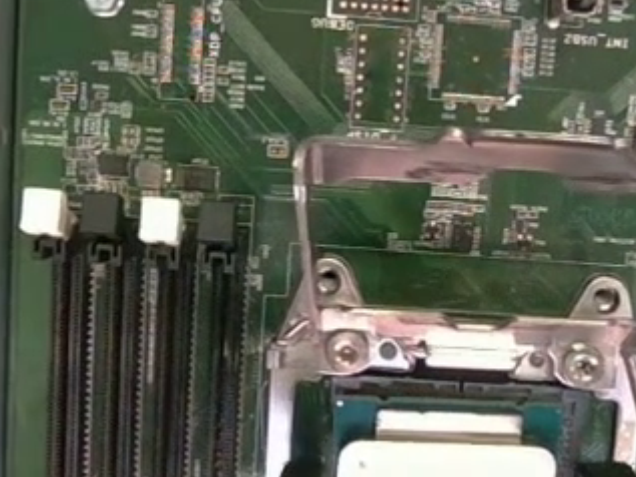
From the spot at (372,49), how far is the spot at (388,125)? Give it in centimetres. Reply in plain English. About 1.5 cm.
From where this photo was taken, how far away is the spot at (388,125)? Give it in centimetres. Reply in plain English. Close to 15.7 cm.
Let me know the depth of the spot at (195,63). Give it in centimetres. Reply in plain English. I'd estimate 15.8 cm.
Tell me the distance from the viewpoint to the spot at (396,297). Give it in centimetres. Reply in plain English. Depth: 16.2 cm.
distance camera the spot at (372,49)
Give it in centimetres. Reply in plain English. Roughly 15.5 cm from the viewpoint.
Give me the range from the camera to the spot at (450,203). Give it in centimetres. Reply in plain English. I'd estimate 15.8 cm.
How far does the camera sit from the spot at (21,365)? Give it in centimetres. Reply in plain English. I'd estimate 16.8 cm.
